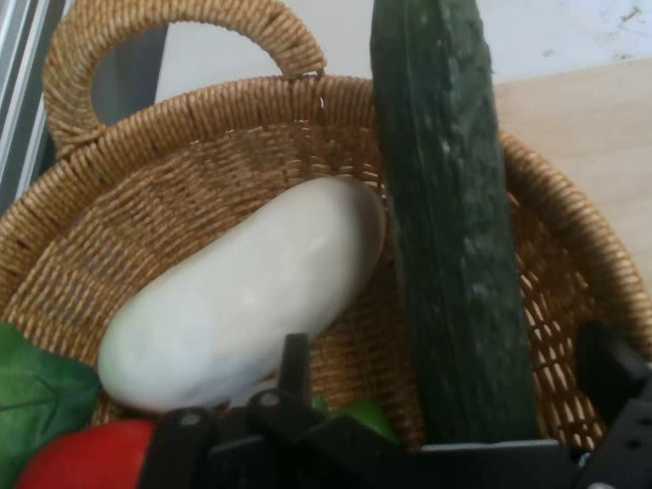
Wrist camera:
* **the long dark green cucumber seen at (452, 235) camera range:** 18.8 centimeters
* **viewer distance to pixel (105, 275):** 27.1 centimeters
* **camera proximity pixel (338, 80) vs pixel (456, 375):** pixel (456, 375)
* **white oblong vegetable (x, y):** (239, 296)
